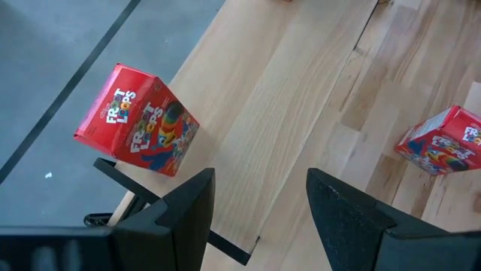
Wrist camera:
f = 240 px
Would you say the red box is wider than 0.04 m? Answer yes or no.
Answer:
Yes
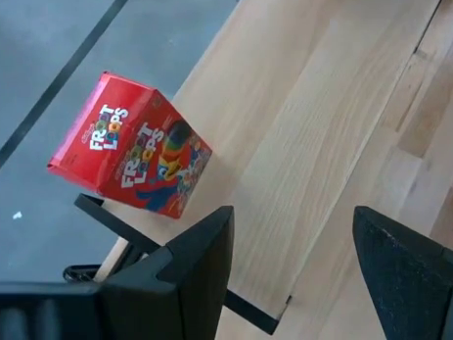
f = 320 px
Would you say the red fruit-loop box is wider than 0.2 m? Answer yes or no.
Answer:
No
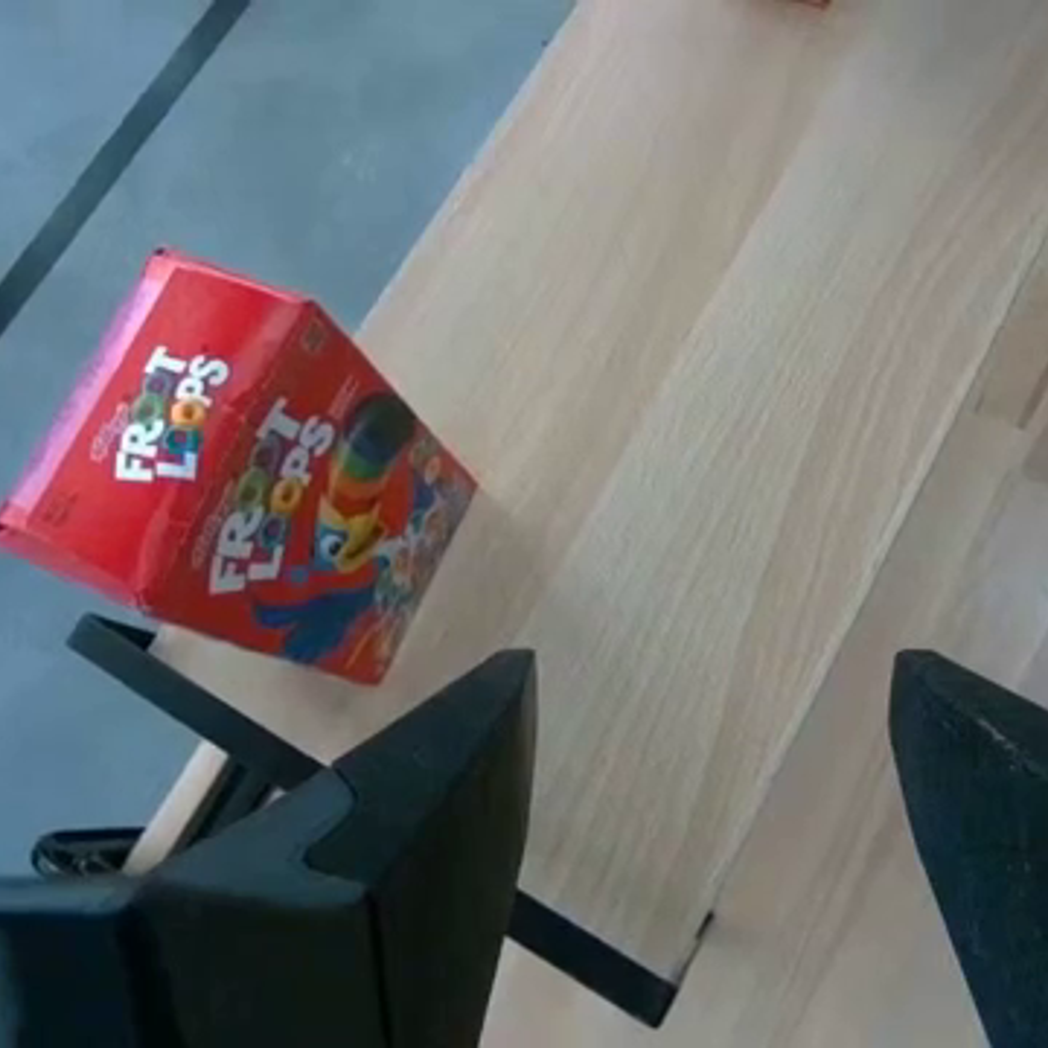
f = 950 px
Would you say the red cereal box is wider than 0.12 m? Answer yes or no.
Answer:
No
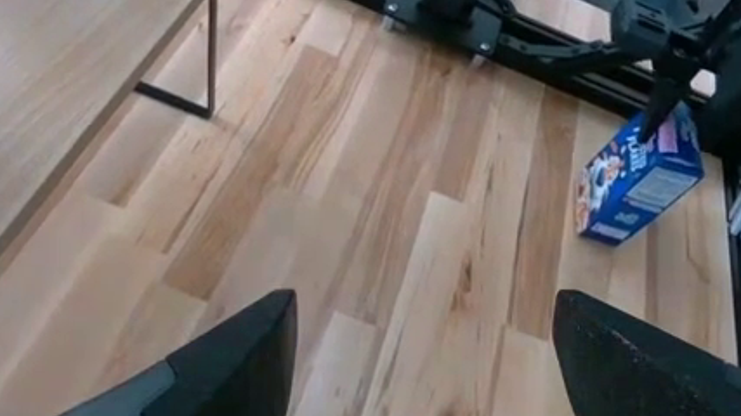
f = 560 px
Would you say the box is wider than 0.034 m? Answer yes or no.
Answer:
Yes
